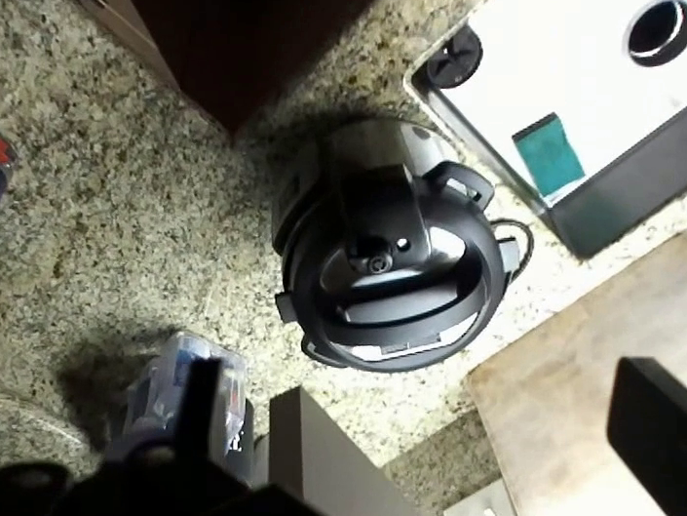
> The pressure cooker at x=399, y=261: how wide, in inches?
11.0 in.
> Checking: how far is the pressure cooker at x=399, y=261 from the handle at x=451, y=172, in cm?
11.6 cm.
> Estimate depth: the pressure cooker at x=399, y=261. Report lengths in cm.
69.5 cm.
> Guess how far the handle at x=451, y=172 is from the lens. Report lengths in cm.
72.9 cm.
